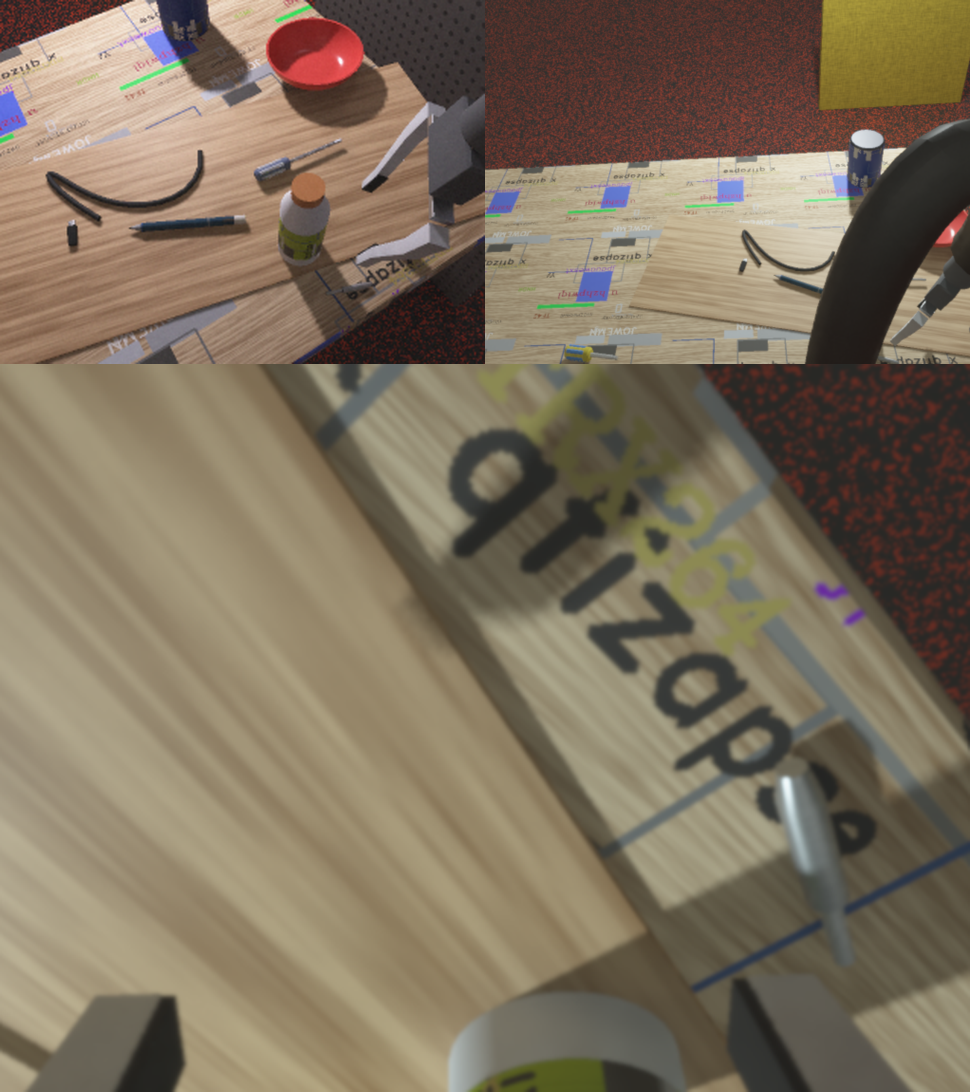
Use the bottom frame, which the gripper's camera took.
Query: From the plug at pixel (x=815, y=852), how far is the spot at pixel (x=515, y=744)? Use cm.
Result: 5.2
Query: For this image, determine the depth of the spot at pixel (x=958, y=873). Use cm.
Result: 16.9
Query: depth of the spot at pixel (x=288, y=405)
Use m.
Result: 0.117
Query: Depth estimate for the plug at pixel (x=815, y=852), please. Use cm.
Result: 15.5
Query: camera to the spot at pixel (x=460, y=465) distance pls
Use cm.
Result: 12.4
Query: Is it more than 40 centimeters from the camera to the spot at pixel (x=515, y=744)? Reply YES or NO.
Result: NO.
